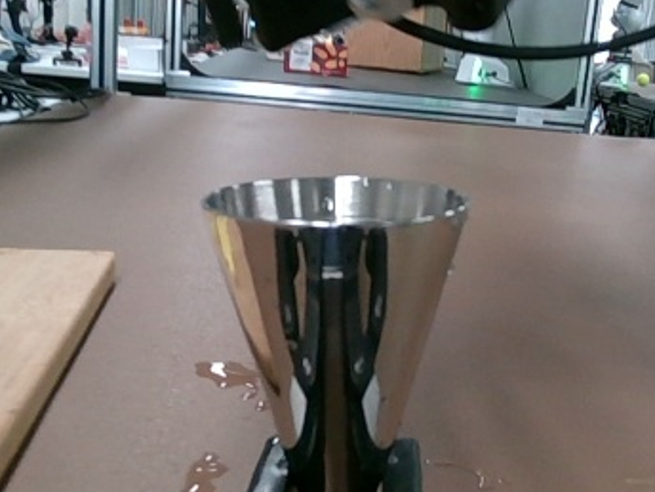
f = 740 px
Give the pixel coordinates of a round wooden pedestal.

I can't see the round wooden pedestal here.

Estimate depth: the point at [147, 462]. I need it in cm. Round it. Use a full sentence.

Seen from the camera, the point at [147, 462] lies at a depth of 30 cm.

At which pixel can you see the jigger, and how far away, in cm?

[339, 288], 11 cm

